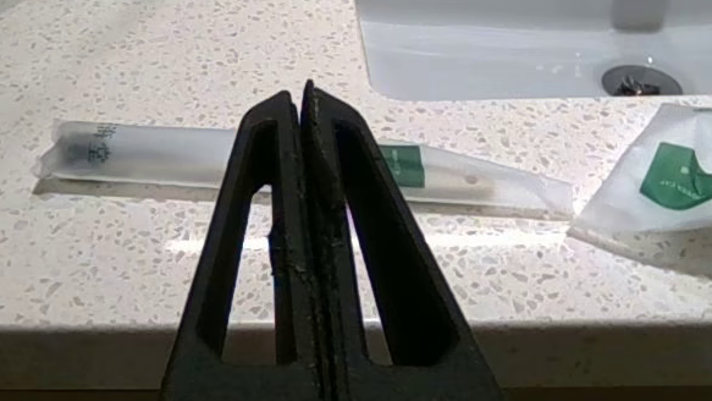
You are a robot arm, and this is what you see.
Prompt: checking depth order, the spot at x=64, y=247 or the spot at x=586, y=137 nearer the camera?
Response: The spot at x=64, y=247.

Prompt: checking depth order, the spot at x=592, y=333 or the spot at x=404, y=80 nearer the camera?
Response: The spot at x=592, y=333.

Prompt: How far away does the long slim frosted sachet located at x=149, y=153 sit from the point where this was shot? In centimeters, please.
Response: 31.7 cm.

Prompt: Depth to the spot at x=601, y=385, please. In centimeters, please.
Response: 31.0 cm.

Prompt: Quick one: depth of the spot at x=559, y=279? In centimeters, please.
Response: 29.8 cm.

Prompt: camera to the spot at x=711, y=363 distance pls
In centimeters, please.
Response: 30.5 cm.

